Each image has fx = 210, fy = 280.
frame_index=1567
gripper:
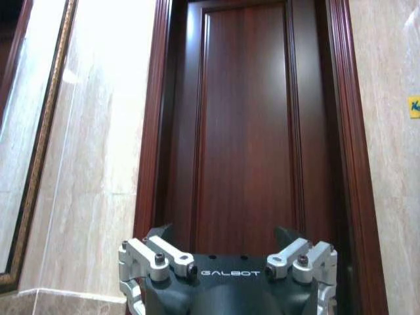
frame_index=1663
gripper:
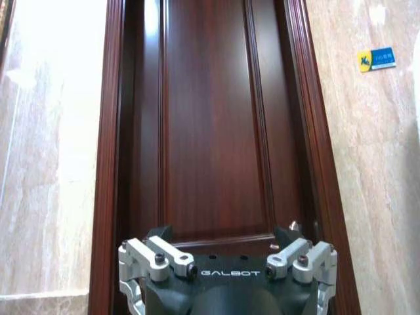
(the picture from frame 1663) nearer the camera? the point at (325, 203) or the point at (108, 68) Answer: the point at (325, 203)
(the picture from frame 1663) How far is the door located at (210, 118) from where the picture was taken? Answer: 0.920 m
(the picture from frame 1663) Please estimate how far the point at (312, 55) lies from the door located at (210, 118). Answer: 0.435 m
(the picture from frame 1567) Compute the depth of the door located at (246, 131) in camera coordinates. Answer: 0.947 m
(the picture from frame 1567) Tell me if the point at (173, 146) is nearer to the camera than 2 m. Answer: yes
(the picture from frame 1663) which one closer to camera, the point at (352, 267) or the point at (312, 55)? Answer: the point at (352, 267)
